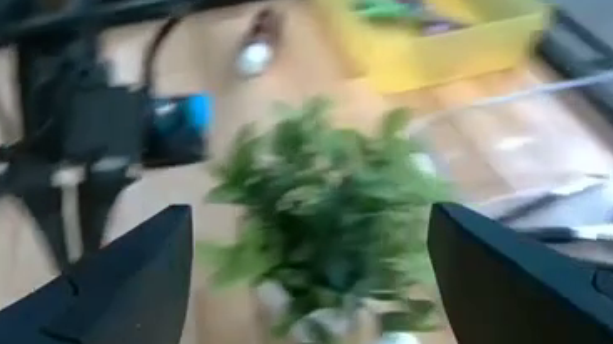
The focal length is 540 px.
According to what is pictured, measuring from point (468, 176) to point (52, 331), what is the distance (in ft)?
1.483

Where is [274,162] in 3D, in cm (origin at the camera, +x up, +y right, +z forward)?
(0.6, -1.9, 31.6)

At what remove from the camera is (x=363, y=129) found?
526 millimetres

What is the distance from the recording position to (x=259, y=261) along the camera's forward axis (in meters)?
0.301

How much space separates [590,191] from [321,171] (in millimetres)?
277

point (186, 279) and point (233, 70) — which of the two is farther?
point (233, 70)

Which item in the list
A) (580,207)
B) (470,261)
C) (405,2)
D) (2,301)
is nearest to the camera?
(470,261)

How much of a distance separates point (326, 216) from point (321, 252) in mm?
21

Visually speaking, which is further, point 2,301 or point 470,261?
point 2,301

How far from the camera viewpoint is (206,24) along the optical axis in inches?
26.32

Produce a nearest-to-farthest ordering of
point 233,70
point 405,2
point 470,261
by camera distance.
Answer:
1. point 470,261
2. point 233,70
3. point 405,2

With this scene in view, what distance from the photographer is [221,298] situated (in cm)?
40.2

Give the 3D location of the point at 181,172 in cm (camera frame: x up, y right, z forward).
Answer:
(0.0, -11.4, 49.1)

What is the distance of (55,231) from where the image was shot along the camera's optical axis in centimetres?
32.7

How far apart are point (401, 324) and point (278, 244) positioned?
0.256ft

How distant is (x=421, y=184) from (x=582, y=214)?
22.5cm

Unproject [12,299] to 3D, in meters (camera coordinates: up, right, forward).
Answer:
(-0.096, -0.221, 0.401)

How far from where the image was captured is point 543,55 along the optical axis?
59.2 cm

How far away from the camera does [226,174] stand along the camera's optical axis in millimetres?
317

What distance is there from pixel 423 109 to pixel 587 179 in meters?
0.155

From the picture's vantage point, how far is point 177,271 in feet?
0.305

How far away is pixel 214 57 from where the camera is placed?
2.019 ft

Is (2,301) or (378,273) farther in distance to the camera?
(2,301)
